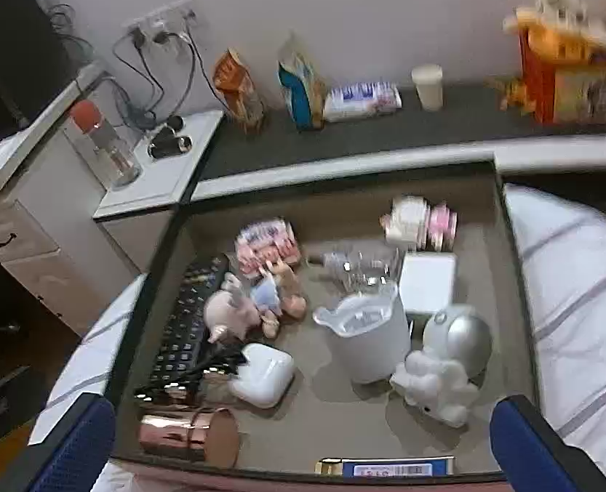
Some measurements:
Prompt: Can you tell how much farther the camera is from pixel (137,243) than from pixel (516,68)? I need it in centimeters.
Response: Something like 16.7 cm.

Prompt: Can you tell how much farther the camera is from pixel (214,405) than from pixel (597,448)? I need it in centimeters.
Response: Something like 10.6 cm.

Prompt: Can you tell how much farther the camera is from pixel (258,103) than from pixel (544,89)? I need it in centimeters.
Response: Something like 37.0 cm.

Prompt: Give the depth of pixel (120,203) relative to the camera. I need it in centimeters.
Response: Approximately 110.8 cm.

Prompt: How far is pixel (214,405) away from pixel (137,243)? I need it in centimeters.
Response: About 95.9 cm.

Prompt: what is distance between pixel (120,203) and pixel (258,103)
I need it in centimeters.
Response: I get 45.5 cm.

